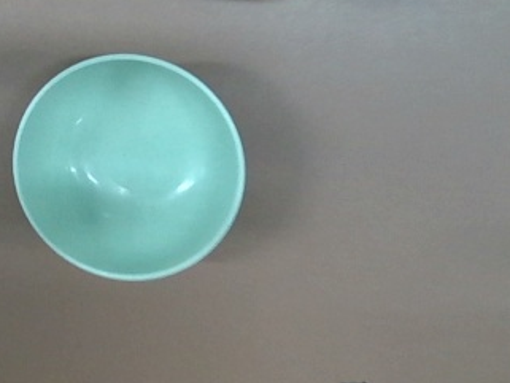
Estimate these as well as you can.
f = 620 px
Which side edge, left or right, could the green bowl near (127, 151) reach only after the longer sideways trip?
Right.
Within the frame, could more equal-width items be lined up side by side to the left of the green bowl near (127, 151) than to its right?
No.
